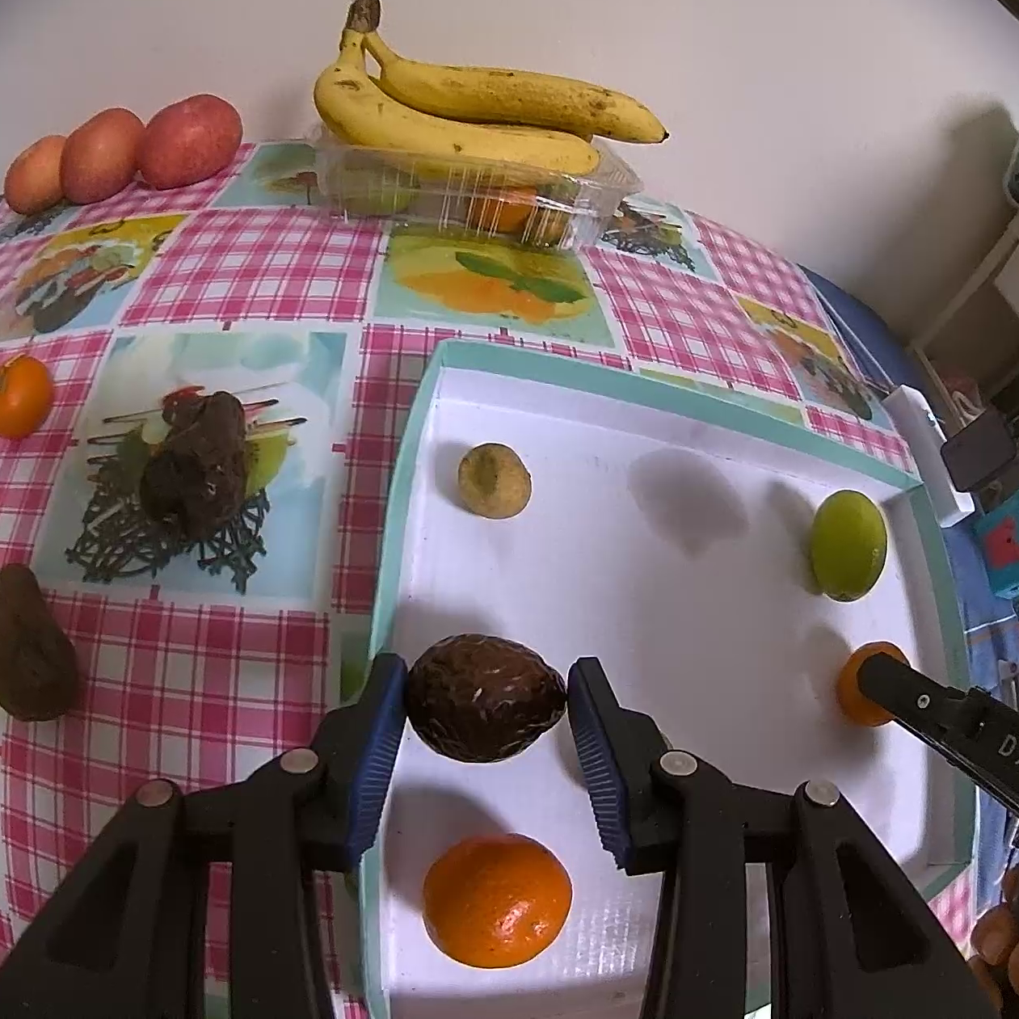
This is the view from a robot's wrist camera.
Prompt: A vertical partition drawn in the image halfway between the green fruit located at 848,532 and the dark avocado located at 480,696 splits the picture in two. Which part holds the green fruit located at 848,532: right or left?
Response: right

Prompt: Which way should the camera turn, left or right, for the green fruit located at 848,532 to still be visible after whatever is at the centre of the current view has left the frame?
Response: right

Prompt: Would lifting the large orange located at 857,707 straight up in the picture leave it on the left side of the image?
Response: no

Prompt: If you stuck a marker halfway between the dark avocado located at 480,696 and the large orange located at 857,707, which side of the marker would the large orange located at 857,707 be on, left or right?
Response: right

